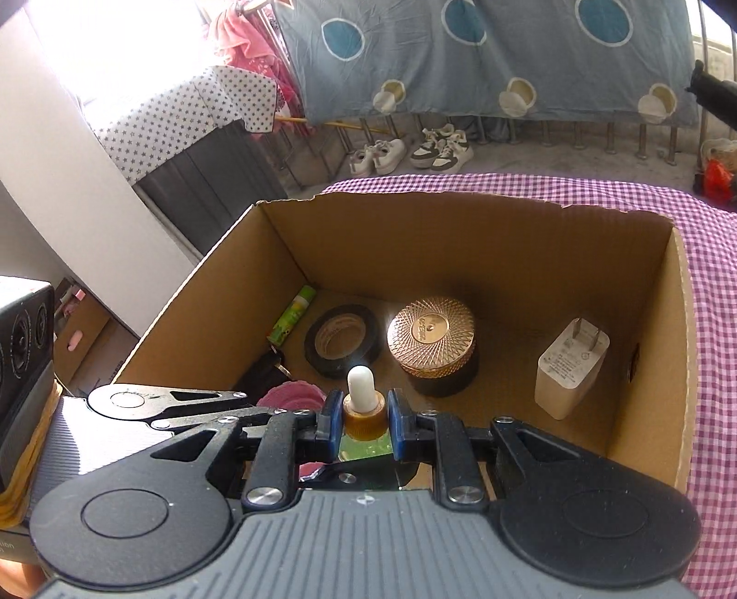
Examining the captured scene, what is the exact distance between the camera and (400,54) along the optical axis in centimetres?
105.6

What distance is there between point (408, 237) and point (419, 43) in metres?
1.253

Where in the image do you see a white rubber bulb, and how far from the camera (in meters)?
(360, 381), 0.123 meters

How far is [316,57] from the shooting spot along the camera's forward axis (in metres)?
1.194

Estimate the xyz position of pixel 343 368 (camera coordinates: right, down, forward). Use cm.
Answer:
(-1.6, 3.8, 24.5)

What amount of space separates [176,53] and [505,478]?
6.337 feet

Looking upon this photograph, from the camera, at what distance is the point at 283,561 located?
0.040m

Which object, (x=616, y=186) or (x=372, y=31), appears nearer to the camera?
(x=616, y=186)

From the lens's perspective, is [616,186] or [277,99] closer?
[616,186]

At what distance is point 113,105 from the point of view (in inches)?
38.25

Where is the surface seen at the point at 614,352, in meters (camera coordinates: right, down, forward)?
(0.161, 0.025, 0.180)

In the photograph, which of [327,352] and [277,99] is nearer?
[327,352]

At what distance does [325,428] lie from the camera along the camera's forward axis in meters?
0.100

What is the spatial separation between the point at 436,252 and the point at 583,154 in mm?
1265

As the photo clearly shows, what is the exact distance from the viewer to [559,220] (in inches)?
5.64

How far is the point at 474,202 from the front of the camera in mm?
166

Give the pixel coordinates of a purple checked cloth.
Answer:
(710, 323)

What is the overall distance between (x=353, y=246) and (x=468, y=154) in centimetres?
117.4

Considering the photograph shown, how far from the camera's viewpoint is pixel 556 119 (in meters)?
0.987
